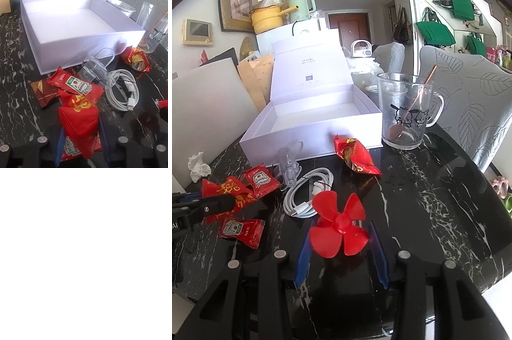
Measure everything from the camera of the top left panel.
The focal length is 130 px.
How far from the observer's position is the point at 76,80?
17.3 centimetres

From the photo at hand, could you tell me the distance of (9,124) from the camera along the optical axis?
13.7 centimetres

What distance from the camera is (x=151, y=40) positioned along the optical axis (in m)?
0.250

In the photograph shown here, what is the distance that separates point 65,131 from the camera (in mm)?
96

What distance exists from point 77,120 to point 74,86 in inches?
2.97

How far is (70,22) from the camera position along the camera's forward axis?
0.293 metres

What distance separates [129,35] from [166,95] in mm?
144

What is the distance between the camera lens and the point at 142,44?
10.65 inches

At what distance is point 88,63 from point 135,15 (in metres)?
0.497

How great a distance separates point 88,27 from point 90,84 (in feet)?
0.597

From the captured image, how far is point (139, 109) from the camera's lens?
191 mm

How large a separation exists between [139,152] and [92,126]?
46 millimetres

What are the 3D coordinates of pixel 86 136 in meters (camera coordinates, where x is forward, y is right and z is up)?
(0.097, 0.002, -0.042)

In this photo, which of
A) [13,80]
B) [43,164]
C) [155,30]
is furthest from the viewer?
[155,30]

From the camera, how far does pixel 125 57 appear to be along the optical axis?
0.761 ft

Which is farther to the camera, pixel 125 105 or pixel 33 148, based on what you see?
pixel 125 105

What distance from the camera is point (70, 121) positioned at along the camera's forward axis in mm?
94

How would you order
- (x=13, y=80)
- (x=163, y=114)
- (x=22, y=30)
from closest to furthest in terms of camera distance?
(x=163, y=114) → (x=13, y=80) → (x=22, y=30)

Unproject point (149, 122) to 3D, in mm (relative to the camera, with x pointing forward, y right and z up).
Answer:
(180, 106, -63)

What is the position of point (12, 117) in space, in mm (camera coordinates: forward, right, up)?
(144, -94, -44)

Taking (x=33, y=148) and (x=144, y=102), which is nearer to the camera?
(x=33, y=148)

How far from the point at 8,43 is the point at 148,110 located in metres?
0.290
